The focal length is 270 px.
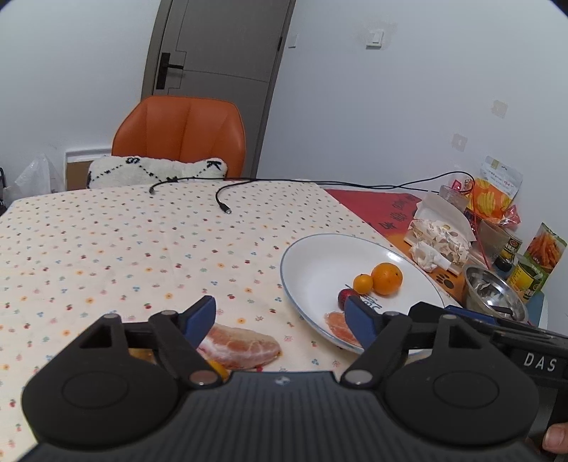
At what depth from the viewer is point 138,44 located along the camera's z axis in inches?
41.73

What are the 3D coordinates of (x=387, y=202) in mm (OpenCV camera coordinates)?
(303, -102, 716)

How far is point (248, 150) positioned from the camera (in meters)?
1.830

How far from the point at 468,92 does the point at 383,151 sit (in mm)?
454

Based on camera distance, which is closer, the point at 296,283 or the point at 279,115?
the point at 296,283

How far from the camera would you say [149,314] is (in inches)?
8.92

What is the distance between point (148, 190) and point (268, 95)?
1526 millimetres

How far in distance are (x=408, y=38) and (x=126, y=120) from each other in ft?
3.745

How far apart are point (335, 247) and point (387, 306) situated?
108 mm

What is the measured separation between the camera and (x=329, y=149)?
4.195 feet

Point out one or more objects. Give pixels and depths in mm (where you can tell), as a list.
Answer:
- floral tablecloth (106,248): 286 mm
- red mat (376,208): 643 mm
- yellow-orange scrap (218,368)
- white patterned cushion (156,172): 746 mm
- grey door (216,49): 1316 mm
- orange chair (181,137): 846 mm

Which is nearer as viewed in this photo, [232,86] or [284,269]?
[284,269]

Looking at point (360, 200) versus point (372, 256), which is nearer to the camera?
point (372, 256)

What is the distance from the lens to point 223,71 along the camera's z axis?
1.423 meters

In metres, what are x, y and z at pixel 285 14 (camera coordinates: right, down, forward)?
(0.021, -1.547, 1.349)

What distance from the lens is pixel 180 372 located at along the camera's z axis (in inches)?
2.40

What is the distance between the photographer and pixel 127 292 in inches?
9.44

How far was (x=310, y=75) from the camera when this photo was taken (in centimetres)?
131.7
